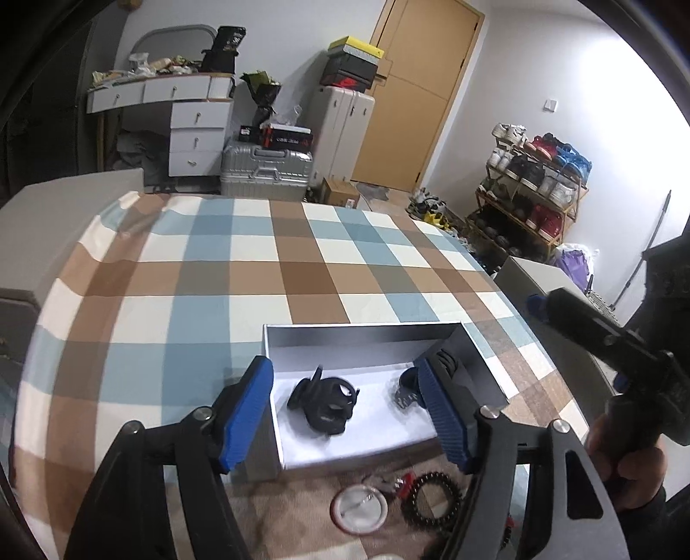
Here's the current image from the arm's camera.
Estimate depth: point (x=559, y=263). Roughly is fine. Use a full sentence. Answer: Seen from the camera, point (x=559, y=263) lies at a depth of 107 cm.
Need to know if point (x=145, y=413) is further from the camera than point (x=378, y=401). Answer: no
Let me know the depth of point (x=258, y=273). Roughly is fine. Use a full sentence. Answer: The camera sees point (x=258, y=273) at a depth of 31 cm.
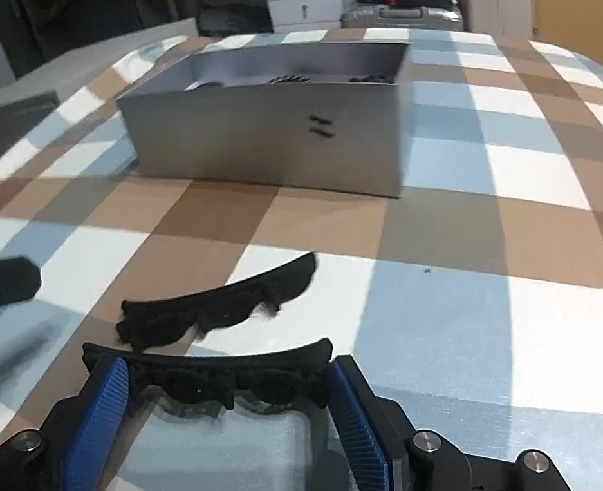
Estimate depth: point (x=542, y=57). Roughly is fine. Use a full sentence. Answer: Seen from the camera, point (x=542, y=57) lies at a depth of 41 cm.
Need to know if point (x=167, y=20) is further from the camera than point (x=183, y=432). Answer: yes
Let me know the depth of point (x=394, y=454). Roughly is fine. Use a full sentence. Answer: The camera sees point (x=394, y=454) at a depth of 7 cm.
